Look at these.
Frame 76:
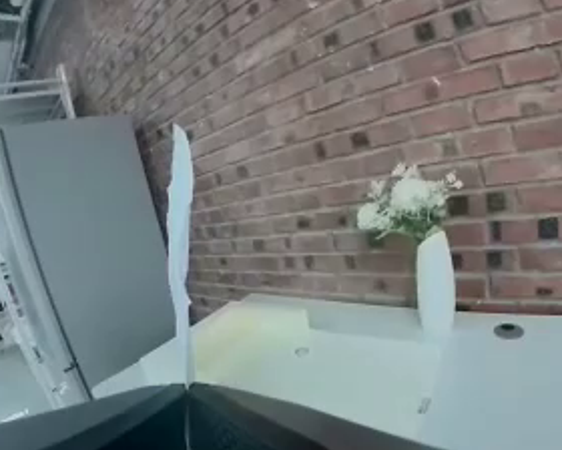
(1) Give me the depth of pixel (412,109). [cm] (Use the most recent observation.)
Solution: 63.5 cm
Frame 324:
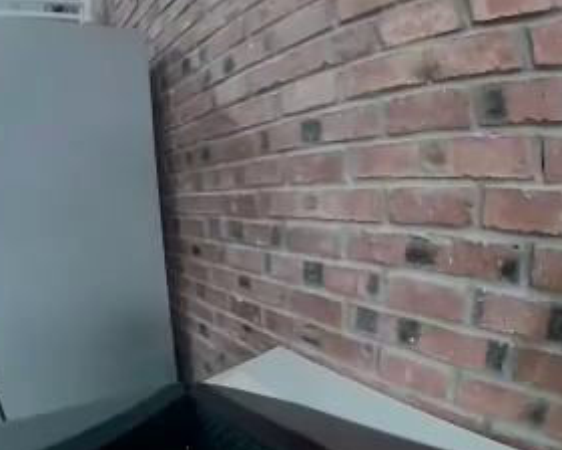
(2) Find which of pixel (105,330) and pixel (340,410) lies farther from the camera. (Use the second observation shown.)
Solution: pixel (105,330)
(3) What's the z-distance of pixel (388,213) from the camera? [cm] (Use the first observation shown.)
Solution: 58.8 cm
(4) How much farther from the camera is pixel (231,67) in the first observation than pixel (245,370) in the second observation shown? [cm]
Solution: 32.7 cm
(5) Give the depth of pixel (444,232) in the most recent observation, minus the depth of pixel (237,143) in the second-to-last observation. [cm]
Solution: -51.8 cm
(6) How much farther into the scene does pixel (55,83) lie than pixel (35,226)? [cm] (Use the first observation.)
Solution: 55.6 cm
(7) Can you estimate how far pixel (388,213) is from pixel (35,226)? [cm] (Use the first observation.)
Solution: 95.9 cm
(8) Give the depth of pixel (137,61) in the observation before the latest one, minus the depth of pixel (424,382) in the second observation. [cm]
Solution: 63.3 cm
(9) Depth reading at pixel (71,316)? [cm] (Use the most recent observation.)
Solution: 56.9 cm
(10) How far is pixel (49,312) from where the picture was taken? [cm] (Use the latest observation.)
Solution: 52.8 cm
